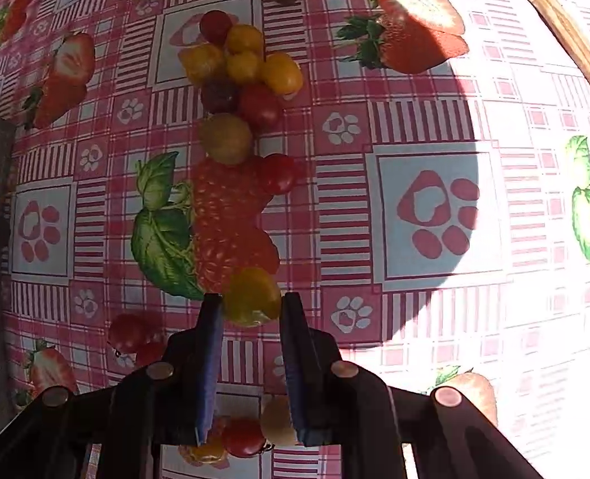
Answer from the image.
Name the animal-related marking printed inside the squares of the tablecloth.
Paw prints
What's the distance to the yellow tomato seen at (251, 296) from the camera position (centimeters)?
Approx. 11.4 cm
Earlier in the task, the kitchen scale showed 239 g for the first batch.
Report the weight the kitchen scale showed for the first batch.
239 g
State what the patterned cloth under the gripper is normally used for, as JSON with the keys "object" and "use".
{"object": "tablecloth", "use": "covering and protecting a table"}
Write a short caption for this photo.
Gripper sorting small tomatoes on a patterned tablecloth
